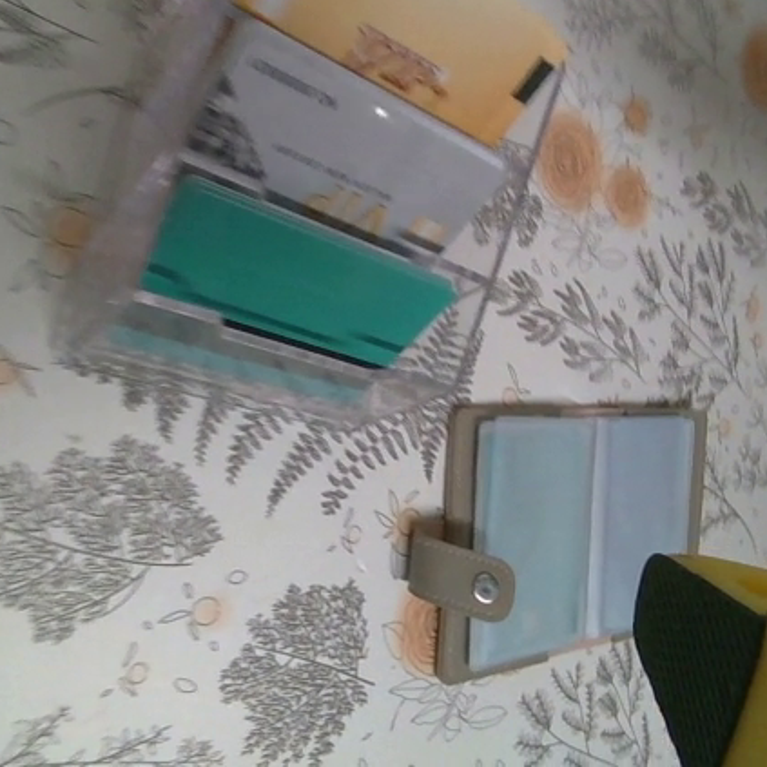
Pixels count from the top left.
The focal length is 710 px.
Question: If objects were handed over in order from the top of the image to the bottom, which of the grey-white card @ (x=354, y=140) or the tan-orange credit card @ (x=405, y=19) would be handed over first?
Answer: The tan-orange credit card.

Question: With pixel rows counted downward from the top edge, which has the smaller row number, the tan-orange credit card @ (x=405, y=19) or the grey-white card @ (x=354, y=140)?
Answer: The tan-orange credit card.

